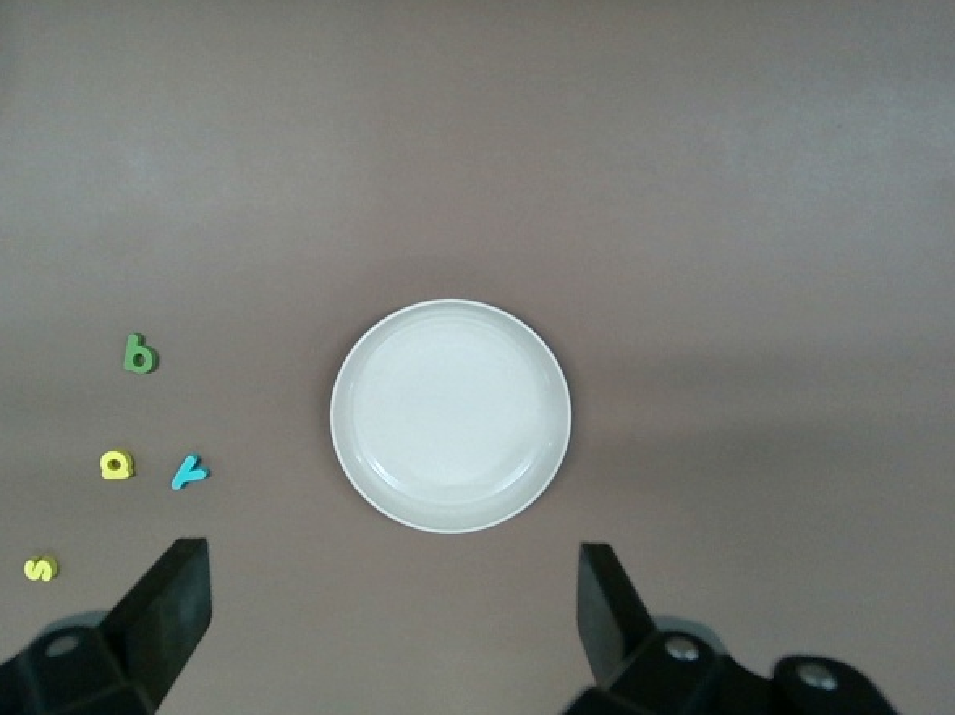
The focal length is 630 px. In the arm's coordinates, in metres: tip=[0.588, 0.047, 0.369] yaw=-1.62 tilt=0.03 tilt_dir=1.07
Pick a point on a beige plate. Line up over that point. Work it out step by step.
Beige plate: pixel (452, 414)
Going straight down, the gripper lands at: (436, 355)
Gap right in the image ~ 0.013 m
Gap up in the image ~ -0.051 m
Image right, in the arm's axes = (cos(yaw), sin(yaw)) = (cos(-1.62), sin(-1.62)) = (-0.049, -0.999)
Image up, in the arm's axes = (-sin(yaw), cos(yaw)) = (0.999, -0.049)
Move = gap right * image right + gap up * image up = 0.013 * (-0.049, -0.999) + (-0.051) * (0.999, -0.049) = (-0.052, -0.010) m
New position = tip + move = (0.588, 0.047) + (-0.052, -0.010) = (0.536, 0.037) m
Length of the move = sqrt((-0.052)**2 + (-0.010)**2) = 0.053 m
Lined up before the move (within 0.02 m)? 0.053 >= 0.02, so no
